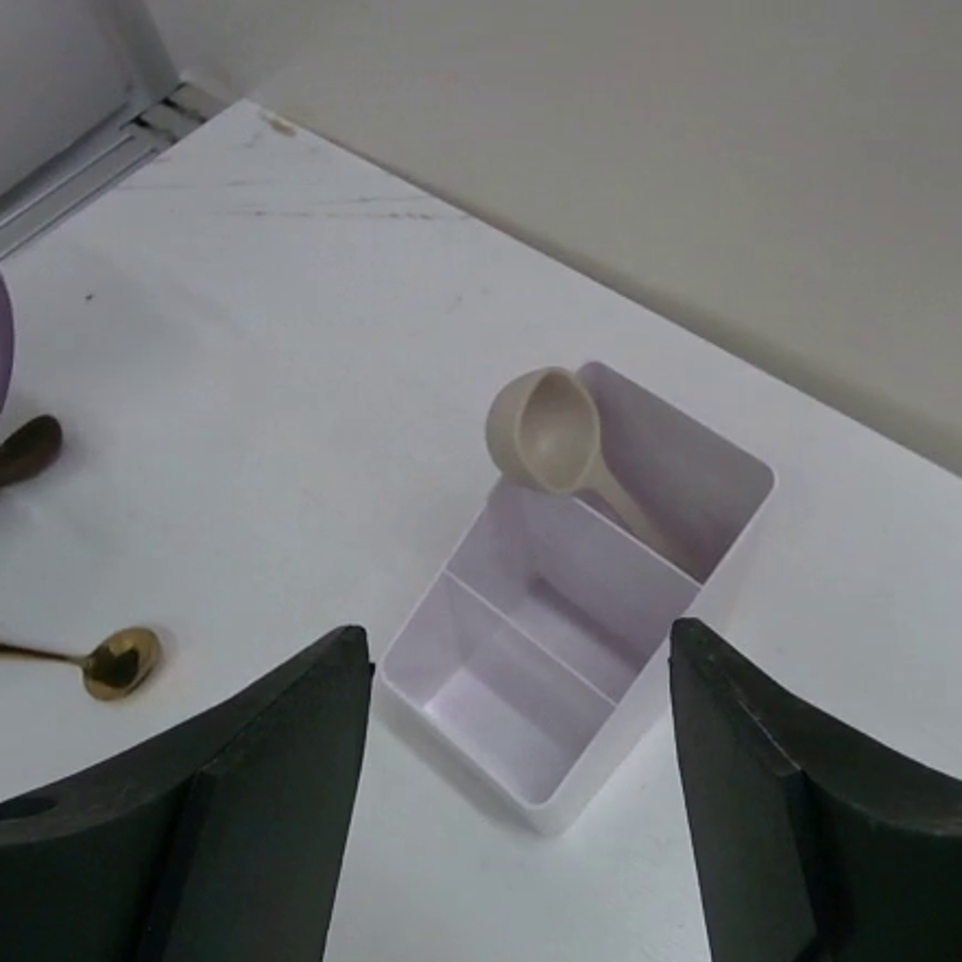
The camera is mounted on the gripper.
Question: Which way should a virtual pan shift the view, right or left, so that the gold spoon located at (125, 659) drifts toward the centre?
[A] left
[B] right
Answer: [A] left

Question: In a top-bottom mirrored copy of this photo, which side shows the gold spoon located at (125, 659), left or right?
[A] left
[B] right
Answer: [A] left

